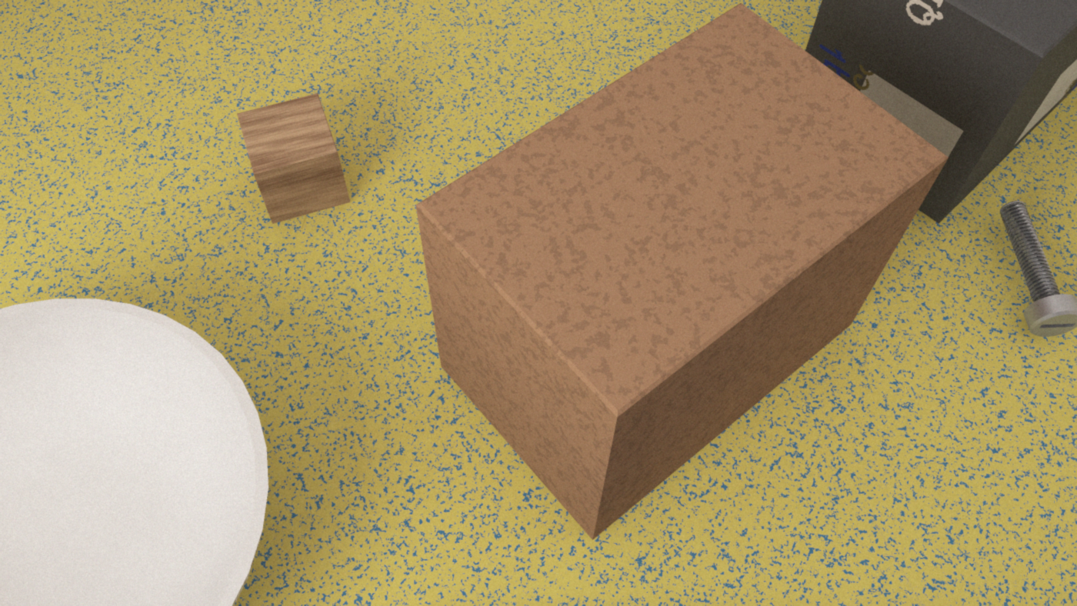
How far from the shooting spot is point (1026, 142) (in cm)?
33.6

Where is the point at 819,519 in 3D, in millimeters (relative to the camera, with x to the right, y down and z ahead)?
(78, 60, 264)

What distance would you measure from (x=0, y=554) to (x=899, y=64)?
288mm

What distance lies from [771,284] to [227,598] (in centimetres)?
14.1

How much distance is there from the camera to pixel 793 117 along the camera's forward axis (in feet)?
0.764

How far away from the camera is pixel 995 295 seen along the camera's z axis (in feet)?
0.994

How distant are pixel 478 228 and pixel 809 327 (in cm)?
9.9

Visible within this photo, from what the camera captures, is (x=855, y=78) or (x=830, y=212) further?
(x=855, y=78)

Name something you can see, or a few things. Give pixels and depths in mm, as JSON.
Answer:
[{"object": "box", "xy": [665, 256], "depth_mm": 211}]

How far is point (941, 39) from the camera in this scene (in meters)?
0.273

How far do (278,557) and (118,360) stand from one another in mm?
71

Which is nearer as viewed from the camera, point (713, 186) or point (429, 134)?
point (713, 186)

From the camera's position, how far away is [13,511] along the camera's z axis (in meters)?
0.258

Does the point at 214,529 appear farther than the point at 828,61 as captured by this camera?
No

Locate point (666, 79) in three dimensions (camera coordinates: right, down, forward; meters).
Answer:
(0.032, -0.056, 0.239)

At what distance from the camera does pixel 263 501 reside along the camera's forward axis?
230 millimetres

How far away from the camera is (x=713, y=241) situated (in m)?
0.213

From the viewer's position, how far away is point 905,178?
0.223m
